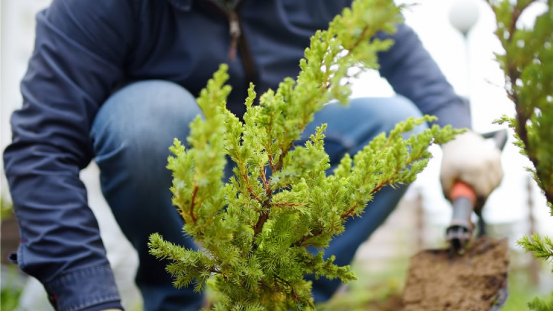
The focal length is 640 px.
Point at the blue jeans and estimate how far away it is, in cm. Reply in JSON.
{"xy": [149, 180], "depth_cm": 88.5}
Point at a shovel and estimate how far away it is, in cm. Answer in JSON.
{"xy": [459, 274], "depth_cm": 98.2}
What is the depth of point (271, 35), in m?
1.018
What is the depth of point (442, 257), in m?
1.036
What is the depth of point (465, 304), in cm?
92.3
